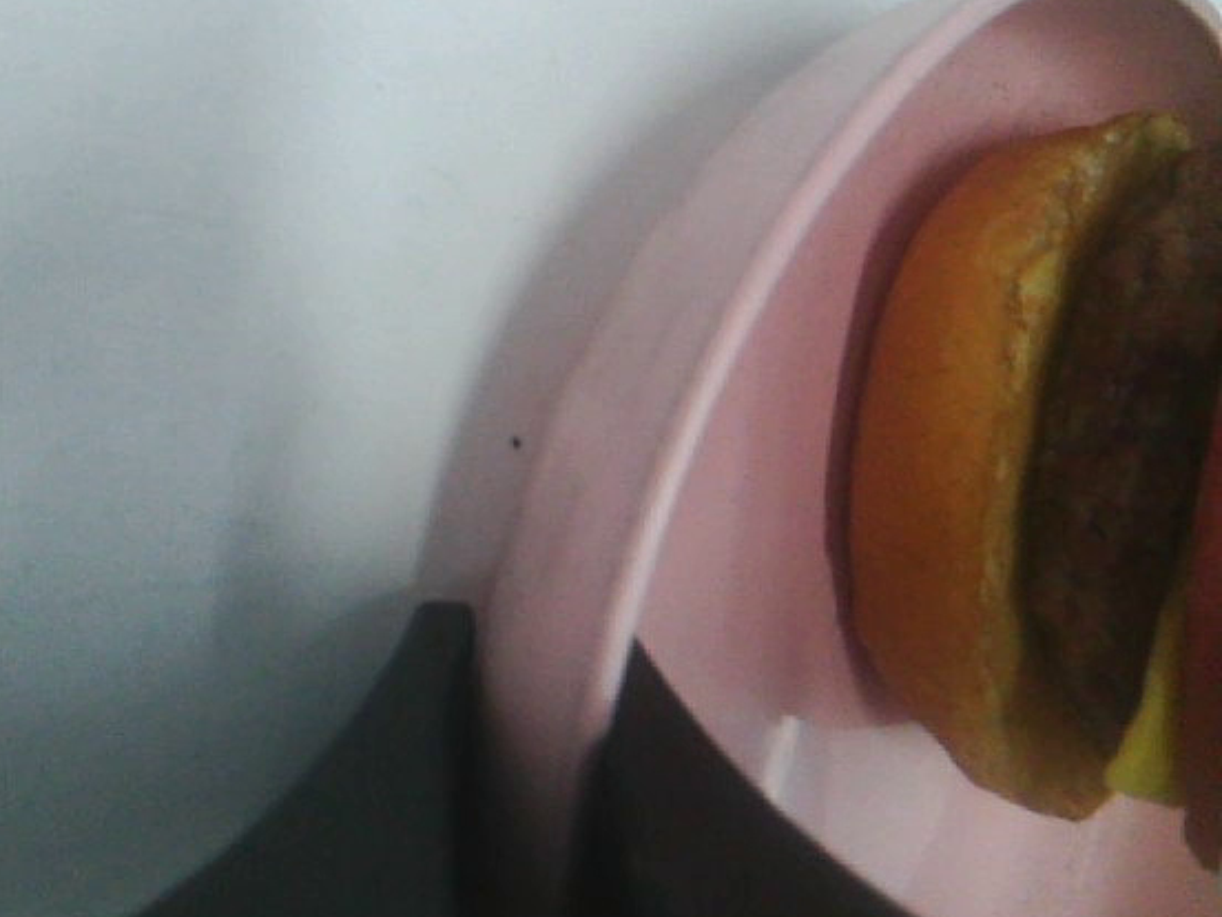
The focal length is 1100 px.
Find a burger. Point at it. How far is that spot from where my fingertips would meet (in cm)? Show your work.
Where the fingertips would meet: pixel (515, 683), depth ~ 12.0 cm
Burger: pixel (1032, 459), depth ~ 13.2 cm
Forward = object depth - fingertip depth = 13.2 - 12.0 = 1.2 cm
Right of the fingertips ~ 6.2 cm
Down from the fingertips ~ -2.4 cm
Distance = sqrt(forward**2 + right**2 + down**2) = sqrt(1.2**2 + 6.2**2 + (-2.4)**2) = 6.8 cm
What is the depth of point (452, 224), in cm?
12.2
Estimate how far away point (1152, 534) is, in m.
0.122
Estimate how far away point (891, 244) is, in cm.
14.7
